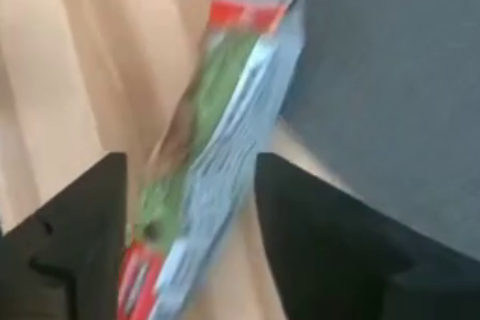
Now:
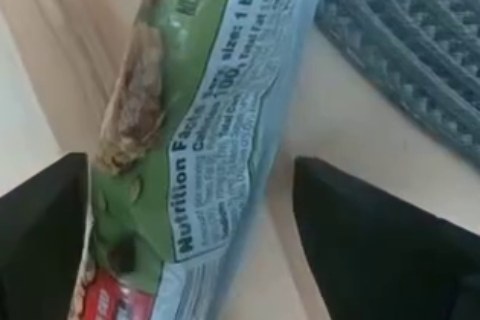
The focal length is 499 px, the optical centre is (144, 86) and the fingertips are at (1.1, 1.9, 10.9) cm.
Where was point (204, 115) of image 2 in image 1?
[210, 157]
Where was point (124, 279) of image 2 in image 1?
[148, 245]
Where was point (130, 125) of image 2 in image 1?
[167, 158]
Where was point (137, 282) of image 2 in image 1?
[156, 247]
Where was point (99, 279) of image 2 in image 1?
[133, 246]
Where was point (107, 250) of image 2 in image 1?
[141, 229]
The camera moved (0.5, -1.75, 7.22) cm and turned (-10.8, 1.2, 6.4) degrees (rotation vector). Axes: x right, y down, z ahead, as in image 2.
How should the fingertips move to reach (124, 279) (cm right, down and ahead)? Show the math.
Match in image 1: (148, 245)
Lens distortion: small
Corrected for the turn = (148, 245) rotated by (10.8, -1.2, -6.4) degrees = (149, 146)
Shift in y = 146 - 279 = -133 px
Pixels from centre = 146 - 86 = 60 px
Depth = (focal length * move down - pixels from centre * move ahead) / shift = (499 * (-1.75) - 60 * 7.22) / (-133) = (-873.25 - 433.2) / (-133) = -1306.45 / (-133) = 9.8 cm
Right of the camera = (x - centre x) * depth / focal length = (124 - 144) * 9.8 / 499 = -0.4 cm
Down from the camera = (y - centre y) * depth / focal length = (279 - 86) * 9.8 / 499 = 3.8 cm
From the fingertips = (right, down, depth) - fingertips = (-0.4, 3.8, 9.8) - (1.1, 1.9, 10.9) = (-1.5, 1.9, -1.1) cm
Between the fingers? maybe
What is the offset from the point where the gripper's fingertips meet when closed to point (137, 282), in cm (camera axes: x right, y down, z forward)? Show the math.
Match in image 1: (156, 247)
Lens distortion: small
Corrected for the turn = (156, 247) rotated by (10.8, -1.2, -6.4) degrees = (157, 146)
Shift in y = 146 - 282 = -136 px
Pixels from centre = 146 - 86 = 60 px
Depth = (focal length * move down - pixels from centre * move ahead) / shift = (499 * (-1.75) - 60 * 7.22) / (-136) = (-873.25 - 433.2) / (-136) = -1306.45 / (-136) = 9.6 cm
Right of the camera = (x - centre x) * depth / focal length = (137 - 144) * 9.6 / 499 = -0.1 cm
Down from the camera = (y - centre y) * depth / focal length = (282 - 86) * 9.6 / 499 = 3.8 cm
From the fingertips = (right, down, depth) - fingertips = (-0.1, 3.8, 9.6) - (1.1, 1.9, 10.9) = (-1.2, 1.9, -1.3) cm
Between the fingers? maybe
